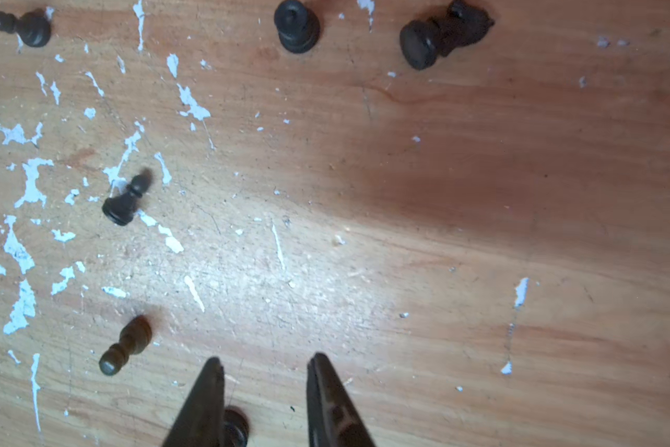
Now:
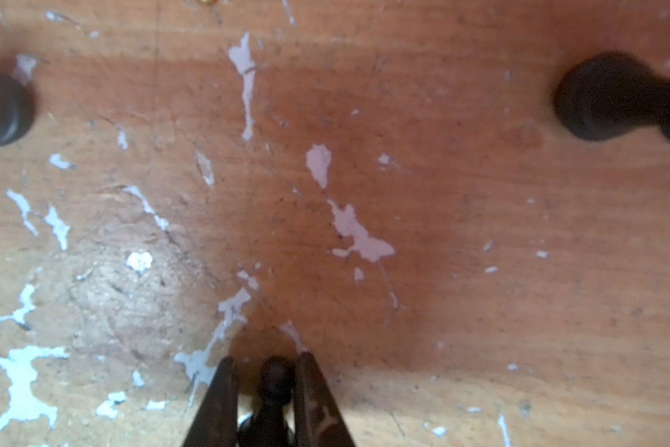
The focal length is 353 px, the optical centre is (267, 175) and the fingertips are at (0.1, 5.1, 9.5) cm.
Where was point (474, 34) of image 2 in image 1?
[242, 0]
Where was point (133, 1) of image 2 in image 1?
out of view
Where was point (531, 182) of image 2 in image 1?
[276, 78]
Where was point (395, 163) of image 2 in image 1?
[208, 65]
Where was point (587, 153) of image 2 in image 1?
[303, 63]
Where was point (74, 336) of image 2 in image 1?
[57, 153]
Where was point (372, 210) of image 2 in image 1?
[198, 90]
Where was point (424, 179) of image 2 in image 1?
[222, 74]
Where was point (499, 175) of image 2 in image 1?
[259, 74]
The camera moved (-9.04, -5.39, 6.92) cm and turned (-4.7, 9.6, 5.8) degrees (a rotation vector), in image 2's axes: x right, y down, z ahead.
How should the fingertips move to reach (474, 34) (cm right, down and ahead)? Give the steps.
In image 1: (242, 0)
Lens distortion: small
With the camera's turn undone = (242, 0) rotated by (4.7, -9.6, -5.8) degrees = (158, -37)
Shift in x = 158 - 474 = -316 px
Pixels from centre = 158 - 267 = -109 px
Depth = (focal length * move right - pixels from centre * move ahead) / shift = (353 * (-9.04) - (-109) * 6.92) / (-316) = (-3191.12 - (-754.28)) / (-316) = -2436.84 / (-316) = 7.7 cm
Right of the camera: about 4.6 cm
Down from the camera: about -2.9 cm
From the fingertips = (right, down, depth) - fingertips = (4.6, -2.9, 7.7) - (0.1, 5.1, 9.5) = (4.5, -8.0, -1.8) cm
Between the fingers? no
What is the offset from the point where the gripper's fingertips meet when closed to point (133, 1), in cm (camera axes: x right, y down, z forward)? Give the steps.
In image 1: out of view, so can't triangulate
Depth by eye: about 7.8 cm
Right of the camera: about -3.0 cm
Down from the camera: about -3.6 cm
From the fingertips = (right, down, depth) - fingertips = (-3.0, -3.6, 7.8) - (0.1, 5.1, 9.5) = (-3.1, -8.7, -1.7) cm
Between the fingers? no
